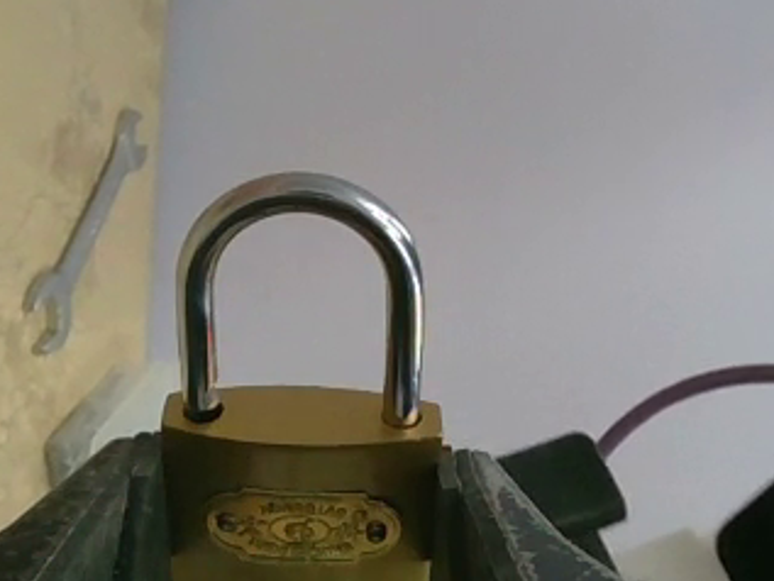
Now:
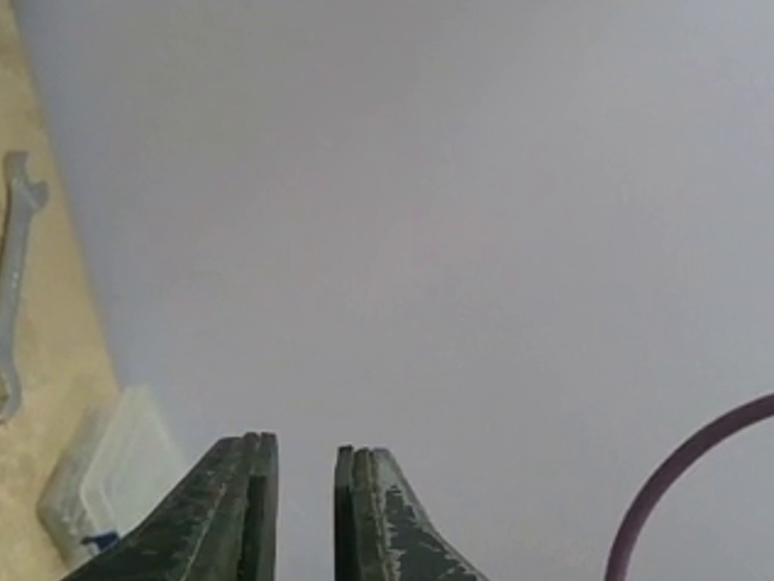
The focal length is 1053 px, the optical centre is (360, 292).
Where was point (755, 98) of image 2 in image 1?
out of view
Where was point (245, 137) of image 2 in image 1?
[338, 168]
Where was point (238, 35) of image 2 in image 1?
[363, 73]
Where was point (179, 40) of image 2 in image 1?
[308, 59]
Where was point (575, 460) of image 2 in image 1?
hidden
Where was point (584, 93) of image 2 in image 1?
[662, 235]
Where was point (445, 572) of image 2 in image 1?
on the gripper
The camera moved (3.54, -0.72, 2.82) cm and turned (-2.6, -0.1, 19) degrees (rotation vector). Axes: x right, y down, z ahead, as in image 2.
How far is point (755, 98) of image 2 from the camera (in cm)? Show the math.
Same point in image 1: out of view, so can't triangulate
Estimated depth ≈ 75.6 cm
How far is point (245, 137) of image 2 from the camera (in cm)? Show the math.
Same point in image 1: (338, 168)
Lens distortion: small
Corrected for the turn = (338, 168) rotated by (2.6, 0.1, -19) degrees = (292, 134)
Disparity in x = 292 - 245 = 47 px
Pixels from centre = 292 - 360 = -68 px
Depth = (focal length * move right - pixels from centre * move ahead) / disparity = (1053 * 3.54 - (-68) * 2.82) / 47 = (3727.62 - (-191.76)) / 47 = 3919.38 / 47 = 83.4 cm
